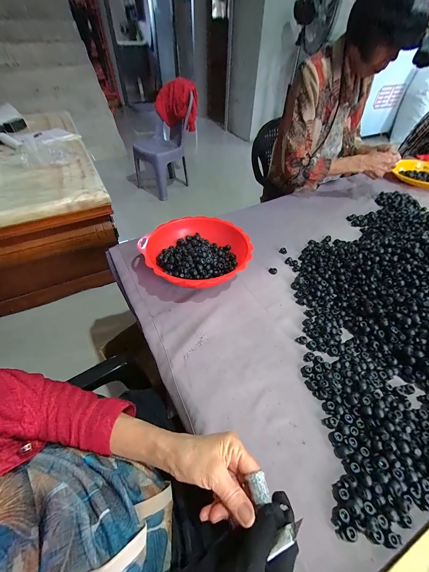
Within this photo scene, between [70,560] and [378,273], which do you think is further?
[378,273]

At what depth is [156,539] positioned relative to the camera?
253mm

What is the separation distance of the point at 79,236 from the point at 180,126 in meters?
1.419

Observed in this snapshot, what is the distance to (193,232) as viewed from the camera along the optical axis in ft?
2.108

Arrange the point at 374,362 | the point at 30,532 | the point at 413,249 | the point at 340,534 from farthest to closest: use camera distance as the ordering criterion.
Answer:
the point at 413,249, the point at 374,362, the point at 340,534, the point at 30,532

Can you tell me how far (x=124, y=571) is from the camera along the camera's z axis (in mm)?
206

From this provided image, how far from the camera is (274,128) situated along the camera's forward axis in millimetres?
1065

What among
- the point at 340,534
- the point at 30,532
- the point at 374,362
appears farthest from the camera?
the point at 374,362

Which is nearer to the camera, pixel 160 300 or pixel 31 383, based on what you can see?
pixel 31 383

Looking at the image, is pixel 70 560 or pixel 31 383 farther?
pixel 31 383

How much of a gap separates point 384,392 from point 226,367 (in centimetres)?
26.3

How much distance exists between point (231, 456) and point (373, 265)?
1.644ft

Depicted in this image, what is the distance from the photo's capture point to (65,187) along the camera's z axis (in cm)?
104.6

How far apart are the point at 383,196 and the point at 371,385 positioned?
782 millimetres

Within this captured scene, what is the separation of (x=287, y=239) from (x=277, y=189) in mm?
419

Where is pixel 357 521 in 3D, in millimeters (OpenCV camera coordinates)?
(171, 282, 282)

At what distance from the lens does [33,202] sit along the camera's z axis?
95.7cm

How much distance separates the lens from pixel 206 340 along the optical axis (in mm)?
461

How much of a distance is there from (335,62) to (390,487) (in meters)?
1.083

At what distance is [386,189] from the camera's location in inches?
38.26

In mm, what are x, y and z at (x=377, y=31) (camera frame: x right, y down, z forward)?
(445, -694, 677)

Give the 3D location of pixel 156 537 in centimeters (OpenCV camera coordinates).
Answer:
(-6.3, 27.4, 25.4)

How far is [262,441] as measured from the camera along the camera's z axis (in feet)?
1.144
